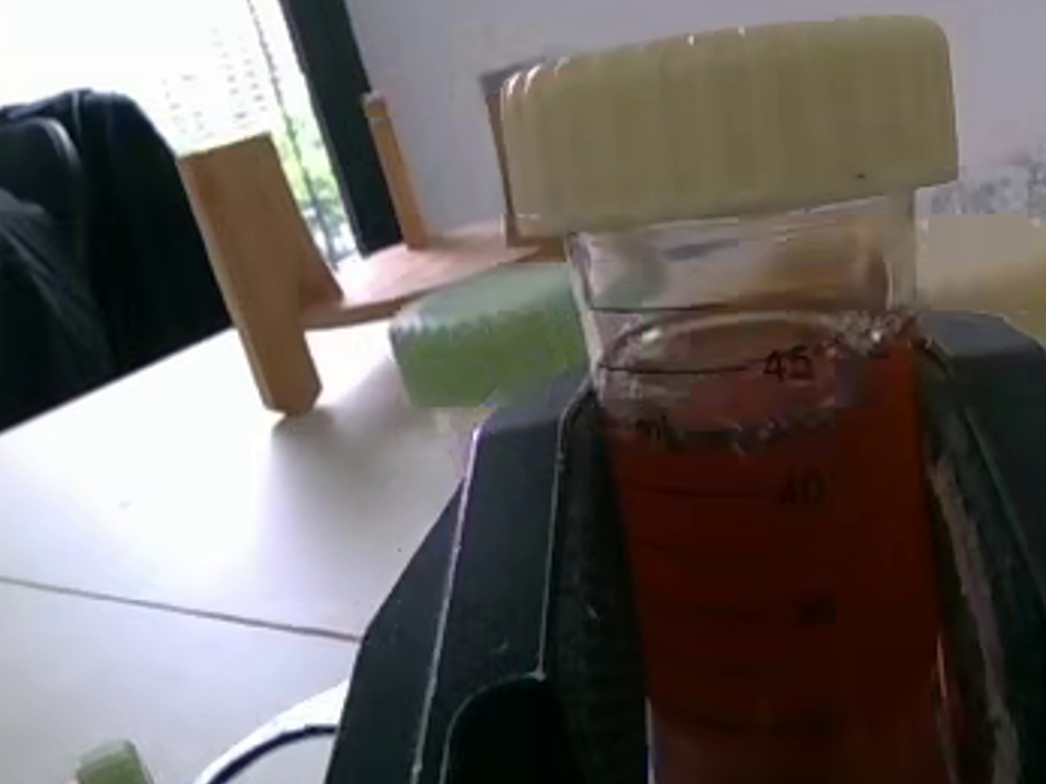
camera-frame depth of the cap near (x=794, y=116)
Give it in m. Roughly 0.077 m from the viewpoint.
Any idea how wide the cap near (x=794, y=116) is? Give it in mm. Something like 12 mm.
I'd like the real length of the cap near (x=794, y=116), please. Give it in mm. 32 mm end to end.
